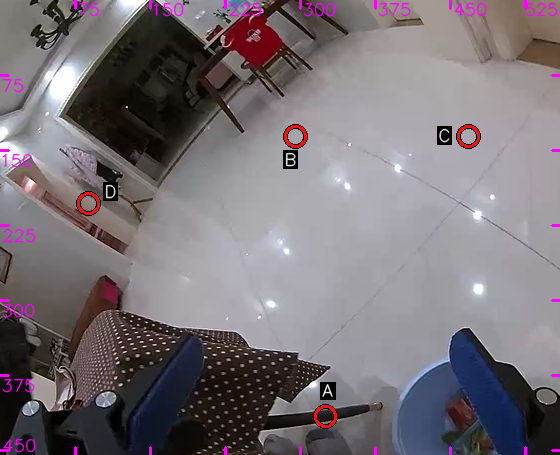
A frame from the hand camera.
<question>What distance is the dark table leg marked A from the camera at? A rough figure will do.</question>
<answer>0.6m</answer>
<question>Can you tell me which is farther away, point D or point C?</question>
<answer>Point D</answer>
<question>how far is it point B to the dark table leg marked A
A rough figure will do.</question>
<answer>1.8m</answer>
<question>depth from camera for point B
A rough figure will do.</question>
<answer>2.1m</answer>
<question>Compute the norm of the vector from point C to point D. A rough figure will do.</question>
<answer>4.7m</answer>
